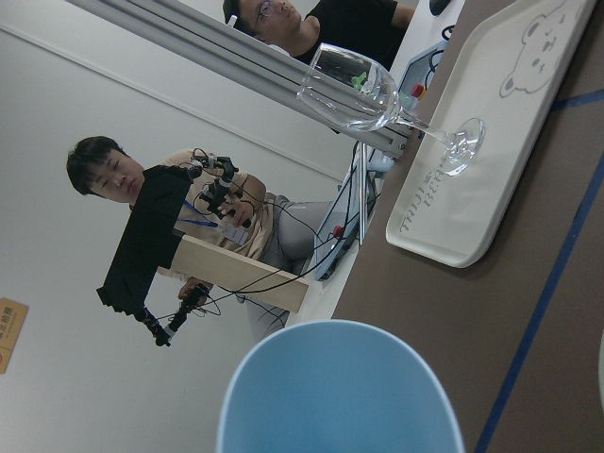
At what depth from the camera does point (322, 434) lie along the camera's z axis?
0.196 meters

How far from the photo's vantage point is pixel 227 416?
170mm

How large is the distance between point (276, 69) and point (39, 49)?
226.3cm

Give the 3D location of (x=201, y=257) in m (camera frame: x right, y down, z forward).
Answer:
(-0.288, 0.080, 1.250)

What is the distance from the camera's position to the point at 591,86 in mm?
343

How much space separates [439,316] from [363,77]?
24.7 centimetres

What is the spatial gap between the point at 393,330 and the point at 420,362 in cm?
33.0

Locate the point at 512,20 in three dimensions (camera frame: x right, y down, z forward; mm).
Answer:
(242, -240, 502)

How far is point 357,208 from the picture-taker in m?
1.044

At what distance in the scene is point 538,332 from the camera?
0.302 meters

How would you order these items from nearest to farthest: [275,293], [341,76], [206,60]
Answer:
[341,76]
[206,60]
[275,293]

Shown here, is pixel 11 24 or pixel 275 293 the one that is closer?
pixel 275 293

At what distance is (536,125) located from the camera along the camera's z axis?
376 mm

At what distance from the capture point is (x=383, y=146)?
665 mm

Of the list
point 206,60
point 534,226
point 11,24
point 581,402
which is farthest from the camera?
point 11,24

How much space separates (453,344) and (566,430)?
0.433ft

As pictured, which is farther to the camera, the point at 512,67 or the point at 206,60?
the point at 206,60

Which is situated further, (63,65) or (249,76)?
(63,65)

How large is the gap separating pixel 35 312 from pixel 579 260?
268.0cm

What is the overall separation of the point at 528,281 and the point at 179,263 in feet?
3.452

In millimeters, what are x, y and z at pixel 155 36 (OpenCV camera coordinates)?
(-198, -260, 591)

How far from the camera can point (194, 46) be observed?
60.3cm

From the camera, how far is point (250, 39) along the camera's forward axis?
2.019ft
